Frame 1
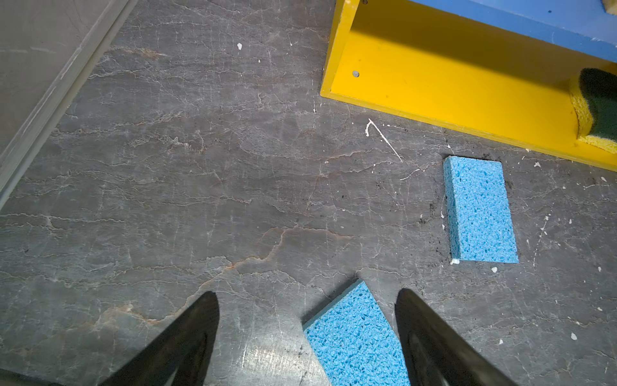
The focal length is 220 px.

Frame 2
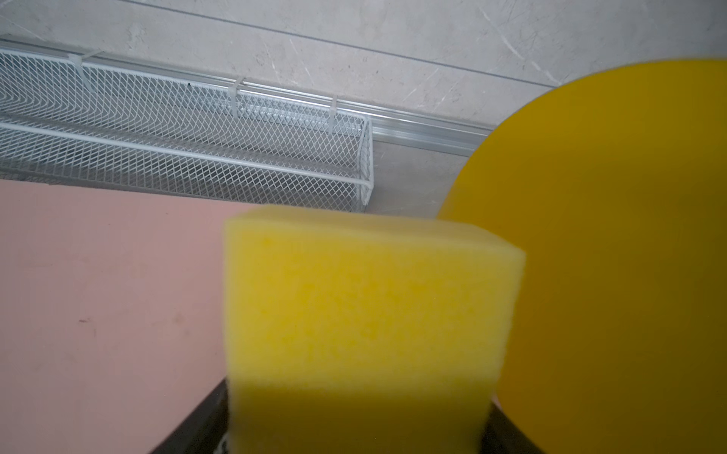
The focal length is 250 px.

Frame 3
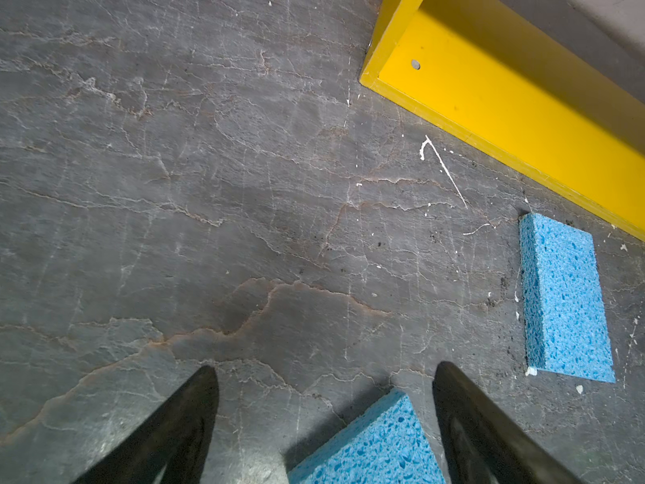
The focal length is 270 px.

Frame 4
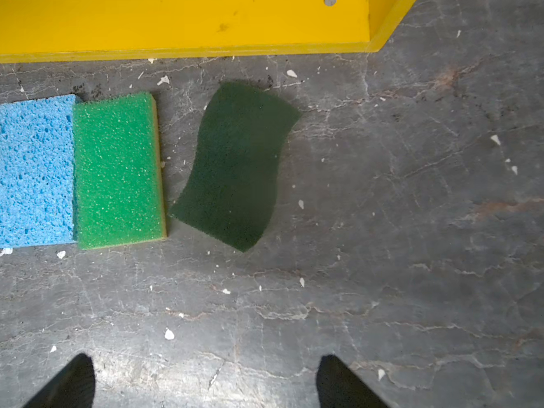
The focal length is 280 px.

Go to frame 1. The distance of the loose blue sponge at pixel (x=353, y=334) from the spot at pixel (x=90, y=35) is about 52.1 centimetres.
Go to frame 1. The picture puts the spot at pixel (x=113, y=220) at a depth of 22.3 centimetres.
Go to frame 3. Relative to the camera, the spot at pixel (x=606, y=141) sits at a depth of 30.2 centimetres.
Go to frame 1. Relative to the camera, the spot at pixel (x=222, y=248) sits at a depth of 23.0 centimetres.
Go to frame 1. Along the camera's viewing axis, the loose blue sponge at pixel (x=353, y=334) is 21.4 centimetres out.
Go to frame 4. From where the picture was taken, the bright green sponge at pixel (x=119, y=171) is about 19.8 centimetres away.
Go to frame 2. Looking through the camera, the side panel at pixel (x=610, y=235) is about 8.8 centimetres away.
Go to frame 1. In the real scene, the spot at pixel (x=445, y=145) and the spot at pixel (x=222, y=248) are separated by 31.1 centimetres, point to point.
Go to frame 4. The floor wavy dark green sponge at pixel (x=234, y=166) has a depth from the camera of 20.5 centimetres.
